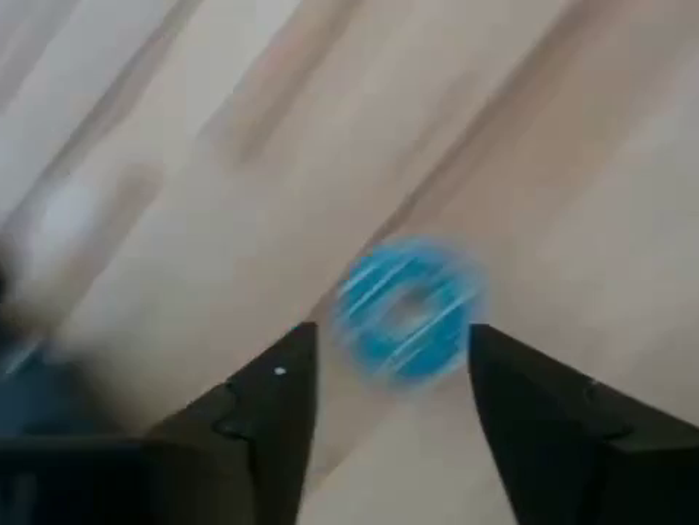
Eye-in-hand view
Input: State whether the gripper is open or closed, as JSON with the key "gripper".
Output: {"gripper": "open"}
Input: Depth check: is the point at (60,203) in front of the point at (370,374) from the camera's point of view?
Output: no
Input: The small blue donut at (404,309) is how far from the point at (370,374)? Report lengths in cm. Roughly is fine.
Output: I get 3 cm.
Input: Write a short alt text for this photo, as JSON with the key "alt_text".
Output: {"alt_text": "A blurry view of a blue ring-shaped object with pale stripes on a light wooden surface, between two black gripper fingers"}
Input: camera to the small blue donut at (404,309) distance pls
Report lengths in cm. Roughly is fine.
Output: The depth is 16 cm.
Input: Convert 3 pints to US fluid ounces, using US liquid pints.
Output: 48 US fluid ounces
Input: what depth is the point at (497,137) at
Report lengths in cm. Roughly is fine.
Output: 17 cm or so.
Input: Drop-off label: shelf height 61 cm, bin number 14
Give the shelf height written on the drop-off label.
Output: 61 cm
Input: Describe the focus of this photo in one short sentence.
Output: The photo is blurry, with soft detail across the scene.
